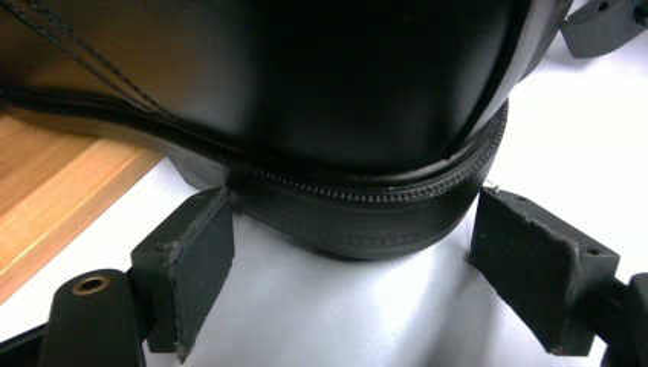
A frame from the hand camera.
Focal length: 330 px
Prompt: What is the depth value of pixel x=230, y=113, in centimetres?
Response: 7.4 cm.

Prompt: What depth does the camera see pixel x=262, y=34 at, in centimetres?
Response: I'd estimate 6.3 cm.

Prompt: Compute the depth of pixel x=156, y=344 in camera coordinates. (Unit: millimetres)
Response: About 68 mm from the camera.

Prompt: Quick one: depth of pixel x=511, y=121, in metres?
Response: I'd say 0.129 m.

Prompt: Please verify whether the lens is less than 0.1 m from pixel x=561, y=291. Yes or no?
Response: yes

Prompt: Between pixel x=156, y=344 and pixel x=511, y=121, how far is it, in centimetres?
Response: Straight line: 13.7 cm.

